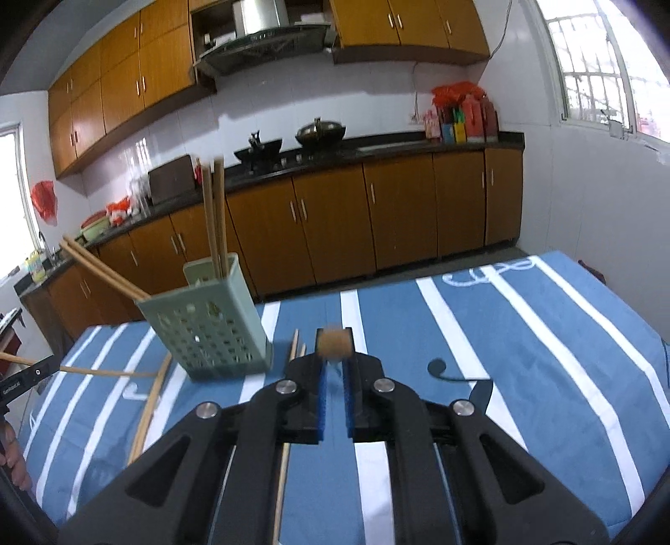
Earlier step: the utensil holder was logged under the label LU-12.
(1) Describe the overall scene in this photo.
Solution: A kitchen with wooden cabinets and a dark countertop runs along white tiled walls. In the foreground, a table covered with a blue and white striped cloth holds a perforated utensil holder, several wooden sticks and a black ladle. Dark gripper parts reach in from the bottom of the view.
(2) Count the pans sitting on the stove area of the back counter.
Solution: Two
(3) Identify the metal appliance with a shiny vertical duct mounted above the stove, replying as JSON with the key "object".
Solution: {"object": "range hood"}
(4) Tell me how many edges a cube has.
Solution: 12 edges
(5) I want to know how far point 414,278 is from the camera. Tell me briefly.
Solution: 1.5m from the camera.
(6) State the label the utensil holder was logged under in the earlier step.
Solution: LU-12
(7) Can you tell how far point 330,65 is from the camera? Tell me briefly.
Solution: Point 330,65 sits about 1.4m away.
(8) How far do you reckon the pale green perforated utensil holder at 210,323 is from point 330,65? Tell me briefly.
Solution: Roughly 2.0m.
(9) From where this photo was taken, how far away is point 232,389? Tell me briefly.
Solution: That's 0.3m.
